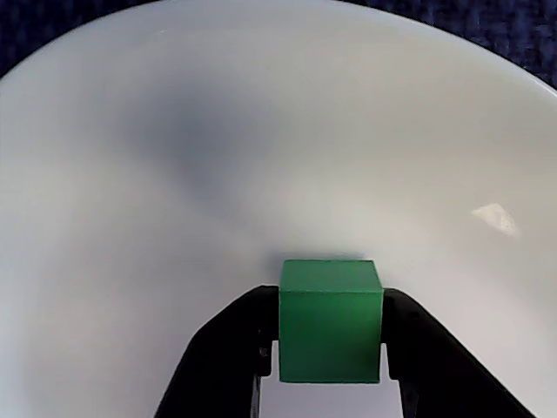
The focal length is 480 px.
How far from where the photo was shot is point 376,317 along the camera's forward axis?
104mm

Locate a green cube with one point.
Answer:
[331, 330]

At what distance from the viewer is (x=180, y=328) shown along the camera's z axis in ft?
0.454

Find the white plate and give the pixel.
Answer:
(261,131)

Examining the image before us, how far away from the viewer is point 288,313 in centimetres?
10.5

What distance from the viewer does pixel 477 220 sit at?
0.379 feet
